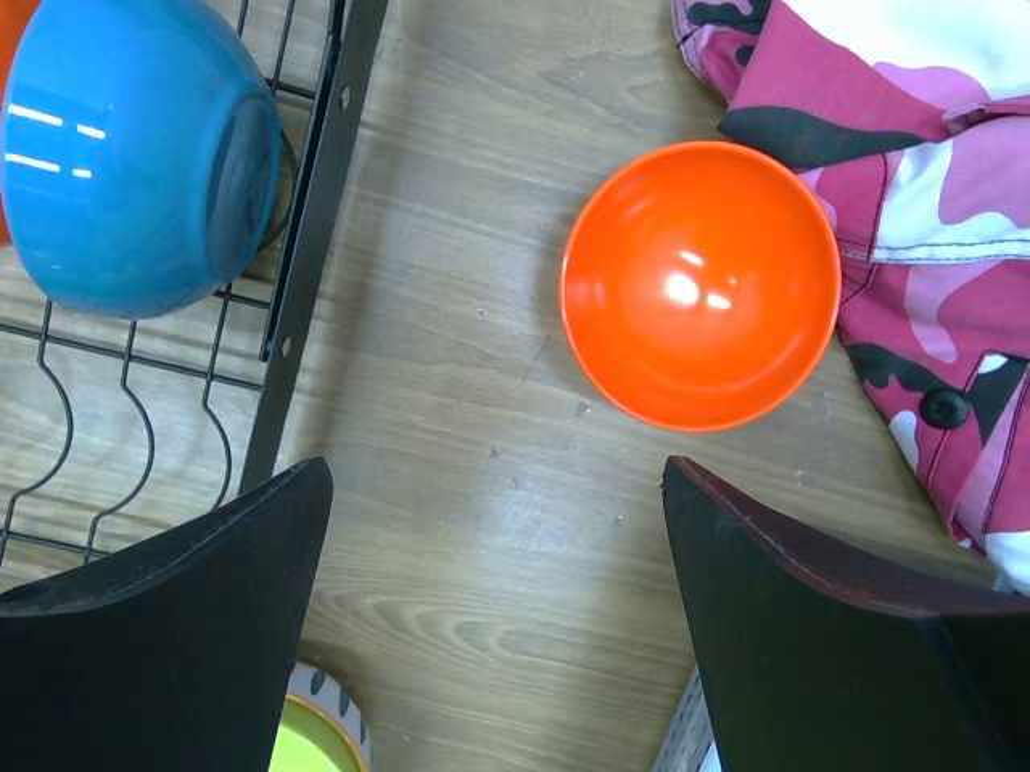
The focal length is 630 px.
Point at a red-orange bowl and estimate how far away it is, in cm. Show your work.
Location: (699, 288)
Endpoints: (700, 142), (700, 430)
Span in the image = 430 - 142 = 288 px
Physical span ~ 11.2 cm
Distance = focal length * physical span / span in the image = 630 * 11.2 / 288 = 24.5 cm
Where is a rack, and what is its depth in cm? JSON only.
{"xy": [277, 298], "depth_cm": 23.4}
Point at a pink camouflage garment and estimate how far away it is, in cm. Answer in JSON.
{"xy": [892, 103], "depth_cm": 24.3}
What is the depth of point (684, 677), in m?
0.332
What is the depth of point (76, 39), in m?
0.167
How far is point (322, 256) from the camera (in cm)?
26.6
